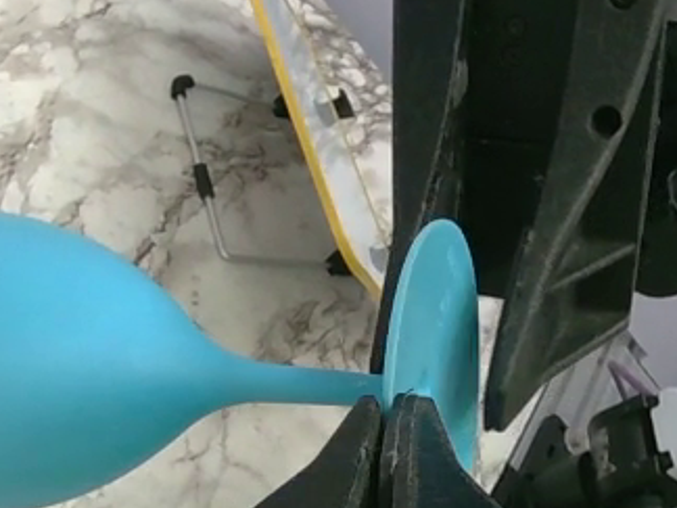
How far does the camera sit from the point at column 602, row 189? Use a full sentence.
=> Measured from the camera, the point at column 602, row 189 is 8.7 inches away.
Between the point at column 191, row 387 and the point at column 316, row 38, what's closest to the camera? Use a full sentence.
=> Looking at the point at column 191, row 387 and the point at column 316, row 38, what sits nearer the lens is the point at column 191, row 387.
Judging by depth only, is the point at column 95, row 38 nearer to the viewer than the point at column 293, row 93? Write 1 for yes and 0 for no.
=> 0
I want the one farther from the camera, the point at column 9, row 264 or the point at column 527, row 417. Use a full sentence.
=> Of the point at column 9, row 264 and the point at column 527, row 417, the more remote from the camera is the point at column 527, row 417.
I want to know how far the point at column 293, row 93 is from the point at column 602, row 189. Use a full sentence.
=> Measured point to point, the point at column 293, row 93 and the point at column 602, row 189 are 11.4 inches apart.
